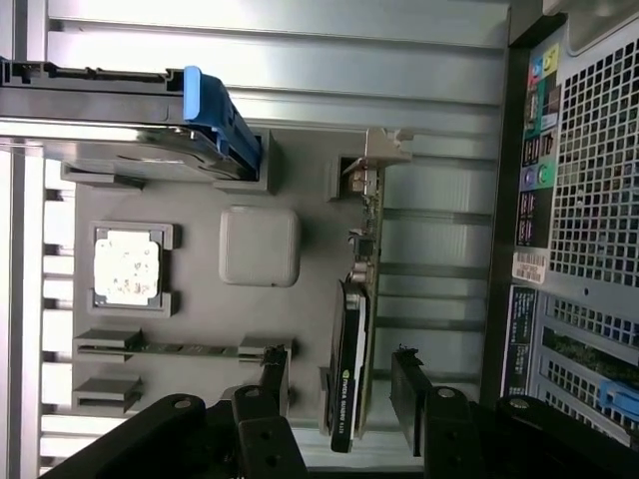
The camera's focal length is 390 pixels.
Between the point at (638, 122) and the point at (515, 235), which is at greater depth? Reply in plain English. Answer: Between the point at (638, 122) and the point at (515, 235), the object deeper in the scene is the point at (515, 235).
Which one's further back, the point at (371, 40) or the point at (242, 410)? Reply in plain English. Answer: Checking the point at (371, 40) against the point at (242, 410), the farther from the camera turns out to be the point at (371, 40).
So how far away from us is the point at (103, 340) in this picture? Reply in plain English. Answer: In camera coordinates, the point at (103, 340) has a depth of 25.7 centimeters.
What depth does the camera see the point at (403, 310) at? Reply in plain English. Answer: The point at (403, 310) has a depth from the camera of 28.9 centimeters.
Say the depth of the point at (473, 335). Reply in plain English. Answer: Seen from the camera, the point at (473, 335) lies at a depth of 28.9 centimeters.
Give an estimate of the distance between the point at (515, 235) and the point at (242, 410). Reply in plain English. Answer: Straight-line distance, the point at (515, 235) to the point at (242, 410): 23.7 centimeters.
